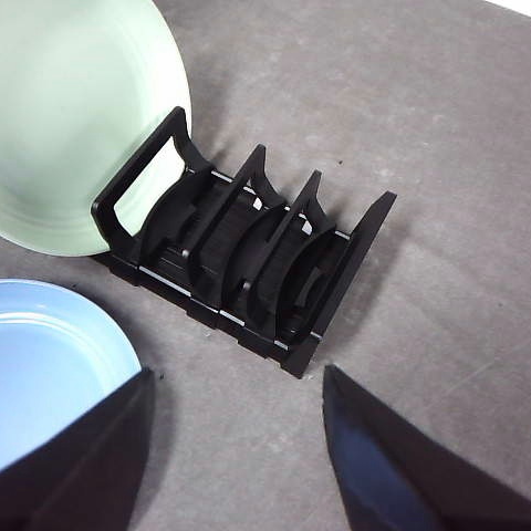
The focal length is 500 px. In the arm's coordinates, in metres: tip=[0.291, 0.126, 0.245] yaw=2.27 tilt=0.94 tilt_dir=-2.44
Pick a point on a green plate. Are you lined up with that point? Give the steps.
Green plate: pixel (35, 94)
Spot straight below the gripper: (239, 504)
Error right in the image ≈ -0.135 m
Error up in the image ≈ 0.231 m
Image right, in the arm's axes = (cos(yaw), sin(yaw)) = (cos(2.27), sin(2.27)) = (-0.644, 0.765)
Image up, in the arm's axes = (-sin(yaw), cos(yaw)) = (-0.765, -0.644)
Move = error right × image right + error up × image up = -0.135 × (-0.644, 0.765) + 0.231 × (-0.765, -0.644) = (-0.090, -0.252) m
New position = tip + move = (0.291, 0.126) + (-0.090, -0.252) = (0.201, -0.126) m
Length of the move = √((-0.090)² + (-0.252)²) = 0.268 m
Lined up (within 0.02 m)? 0.268 ≥ 0.02, so no
